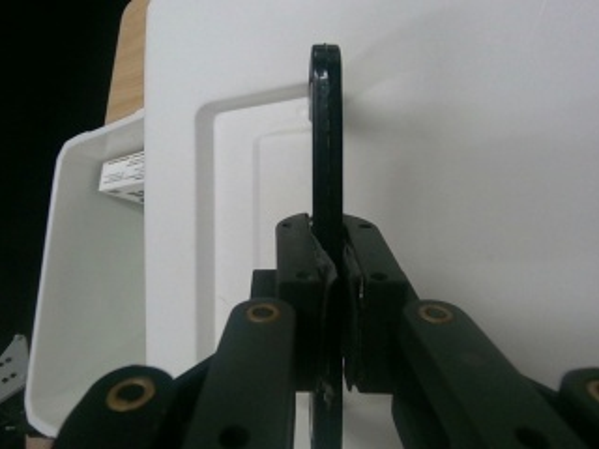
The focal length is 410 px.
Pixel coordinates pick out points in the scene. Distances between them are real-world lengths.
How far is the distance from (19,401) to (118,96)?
398 mm

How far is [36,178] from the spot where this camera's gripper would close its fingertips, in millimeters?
999

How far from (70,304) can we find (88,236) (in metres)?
0.063

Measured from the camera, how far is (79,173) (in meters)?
0.364

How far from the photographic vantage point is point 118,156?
0.362 meters

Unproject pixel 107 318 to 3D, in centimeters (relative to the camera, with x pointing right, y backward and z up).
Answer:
(-18.4, -38.4, -9.1)

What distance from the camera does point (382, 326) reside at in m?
0.076

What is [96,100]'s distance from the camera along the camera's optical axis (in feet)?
2.733

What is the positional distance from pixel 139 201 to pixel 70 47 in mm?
585

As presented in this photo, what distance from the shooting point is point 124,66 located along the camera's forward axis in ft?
1.868

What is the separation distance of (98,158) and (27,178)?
68.0 cm

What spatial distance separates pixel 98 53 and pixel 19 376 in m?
0.656

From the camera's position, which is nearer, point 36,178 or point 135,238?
point 135,238

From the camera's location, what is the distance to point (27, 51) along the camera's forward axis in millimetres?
765

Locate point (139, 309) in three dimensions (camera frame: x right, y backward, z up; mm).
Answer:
(-161, -405, -86)

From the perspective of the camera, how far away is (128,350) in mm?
399

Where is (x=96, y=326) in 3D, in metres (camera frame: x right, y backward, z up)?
(-0.192, -0.378, -0.097)

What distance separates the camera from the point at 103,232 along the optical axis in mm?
379

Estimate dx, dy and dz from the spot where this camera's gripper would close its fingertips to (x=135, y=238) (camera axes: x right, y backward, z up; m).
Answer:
(-0.169, -0.289, -0.008)

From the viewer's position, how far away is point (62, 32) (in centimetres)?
76.0
